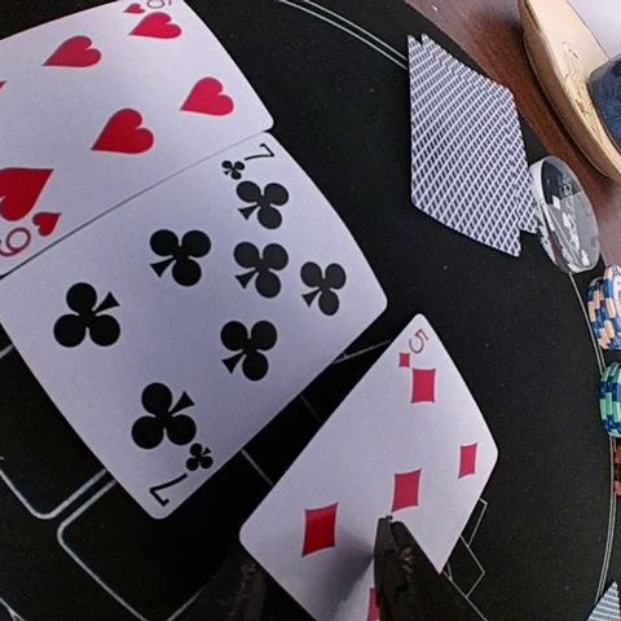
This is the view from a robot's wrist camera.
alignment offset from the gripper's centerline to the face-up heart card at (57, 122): 6.5 centimetres left and 9.3 centimetres up
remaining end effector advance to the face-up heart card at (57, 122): 3.4 centimetres
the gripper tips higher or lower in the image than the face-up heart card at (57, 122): lower
